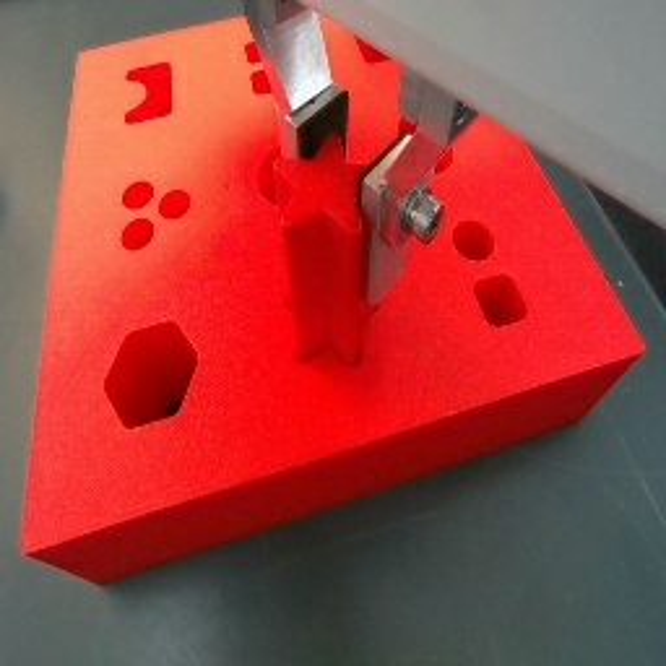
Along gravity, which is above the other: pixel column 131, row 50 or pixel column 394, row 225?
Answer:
Pixel column 394, row 225.
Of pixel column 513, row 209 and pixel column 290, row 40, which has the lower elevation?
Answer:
Pixel column 513, row 209.
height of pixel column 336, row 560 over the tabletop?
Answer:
0 mm.
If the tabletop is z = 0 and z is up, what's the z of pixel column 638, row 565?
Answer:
0 mm.
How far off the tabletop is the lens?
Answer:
190 mm.
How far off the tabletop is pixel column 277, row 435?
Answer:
50 mm.
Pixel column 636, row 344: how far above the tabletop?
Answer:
50 mm.
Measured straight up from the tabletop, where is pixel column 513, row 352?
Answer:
50 mm.
